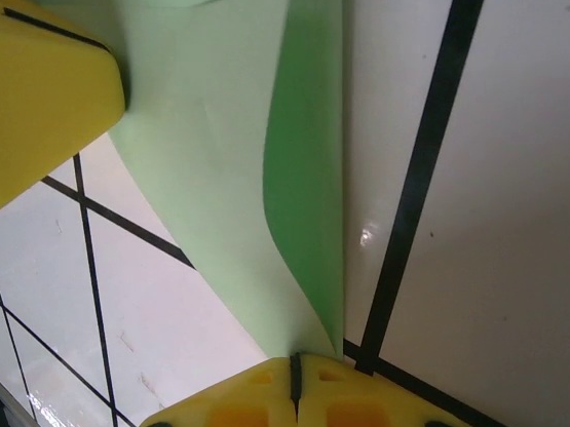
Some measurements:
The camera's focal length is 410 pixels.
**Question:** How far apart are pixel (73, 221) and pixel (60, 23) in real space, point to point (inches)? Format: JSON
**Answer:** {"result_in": 2.6}

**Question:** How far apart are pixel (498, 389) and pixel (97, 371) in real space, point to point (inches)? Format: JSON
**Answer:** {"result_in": 6.3}

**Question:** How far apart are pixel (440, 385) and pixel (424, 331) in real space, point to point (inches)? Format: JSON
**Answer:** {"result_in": 0.4}

